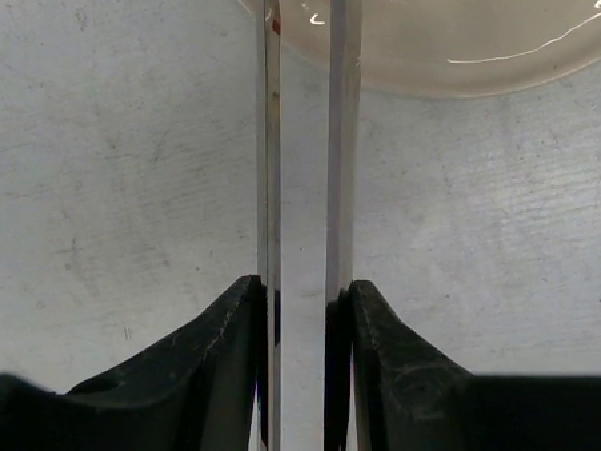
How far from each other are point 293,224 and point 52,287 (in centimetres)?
13.5

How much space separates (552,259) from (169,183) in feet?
0.56

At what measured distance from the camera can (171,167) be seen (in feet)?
0.79

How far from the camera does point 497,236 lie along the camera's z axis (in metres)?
0.22

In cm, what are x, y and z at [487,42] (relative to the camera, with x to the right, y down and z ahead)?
(6.9, -6.8, 19.0)

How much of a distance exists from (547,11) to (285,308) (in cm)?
16.6

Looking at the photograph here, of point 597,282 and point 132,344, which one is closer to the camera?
point 597,282

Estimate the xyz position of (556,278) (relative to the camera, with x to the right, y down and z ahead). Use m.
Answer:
(0.111, 0.023, 0.220)

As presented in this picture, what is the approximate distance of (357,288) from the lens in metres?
0.13

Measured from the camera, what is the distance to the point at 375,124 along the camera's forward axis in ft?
0.70

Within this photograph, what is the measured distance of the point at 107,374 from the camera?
8.3 centimetres

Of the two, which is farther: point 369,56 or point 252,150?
point 252,150

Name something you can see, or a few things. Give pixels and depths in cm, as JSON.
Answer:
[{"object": "cream-and-blue plate", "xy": [523, 40], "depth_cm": 18.7}]

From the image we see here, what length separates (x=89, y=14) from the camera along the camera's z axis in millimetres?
223

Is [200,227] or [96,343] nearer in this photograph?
[200,227]

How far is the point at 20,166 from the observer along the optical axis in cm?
25.5

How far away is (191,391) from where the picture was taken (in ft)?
0.23

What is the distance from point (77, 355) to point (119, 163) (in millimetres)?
115
